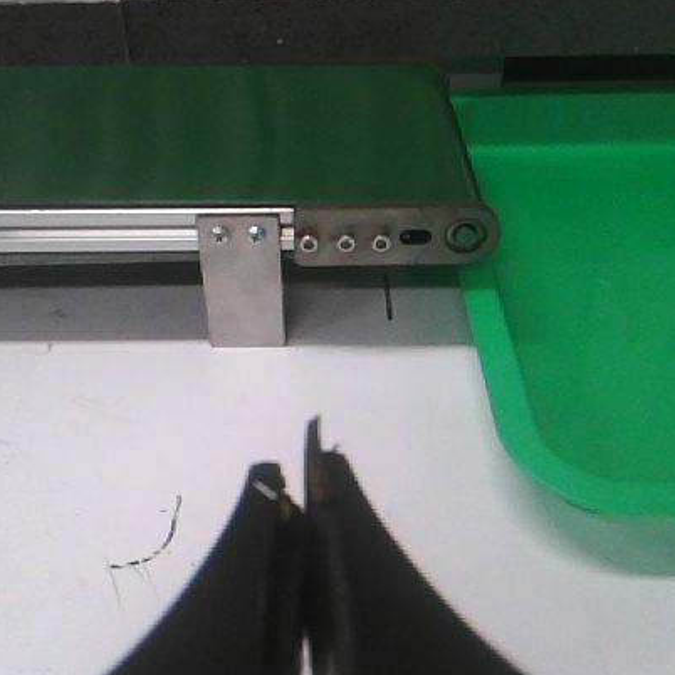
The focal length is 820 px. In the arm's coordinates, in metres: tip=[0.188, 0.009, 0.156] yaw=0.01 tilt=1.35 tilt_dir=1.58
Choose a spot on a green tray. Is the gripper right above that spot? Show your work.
Green tray: pixel (647, 303)
Spot straight below the gripper: below the image
Error right in the image ≈ 0.156 m
Error up in the image ≈ 0.238 m
Image right, in the arm's axes = (cos(yaw), sin(yaw)) = (cos(0.01), sin(0.01)) = (1.000, 0.010)
Image up, in the arm's axes = (-sin(yaw), cos(yaw)) = (-0.010, 1.000)
Move = error right × image right + error up × image up = 0.156 × (1.000, 0.010) + 0.238 × (-0.010, 1.000) = (0.154, 0.240) m
Target = tip + move = (0.188, 0.009) + (0.154, 0.240) = (0.342, 0.249) m
Length of the move = √(0.154² + 0.240²) = 0.285 m
Lined up (within 0.02 m)? 0.285 ≥ 0.02, so no
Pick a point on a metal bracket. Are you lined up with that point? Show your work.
Metal bracket: pixel (235, 244)
Spot straight below the gripper: below the image
Error right in the image ≈ -0.027 m
Error up in the image ≈ 0.212 m
Image right, in the arm's axes = (cos(yaw), sin(yaw)) = (cos(0.01), sin(0.01)) = (1.000, 0.010)
Image up, in the arm's axes = (-sin(yaw), cos(yaw)) = (-0.010, 1.000)
Move = error right × image right + error up × image up = -0.027 × (1.000, 0.010) + 0.212 × (-0.010, 1.000) = (-0.029, 0.212) m
Target = tip + move = (0.188, 0.009) + (-0.029, 0.212) = (0.159, 0.221) m
Length of the move = √((-0.029)² + 0.212²) = 0.214 m
Lined up (within 0.02 m)? 0.214 ≥ 0.02, so no
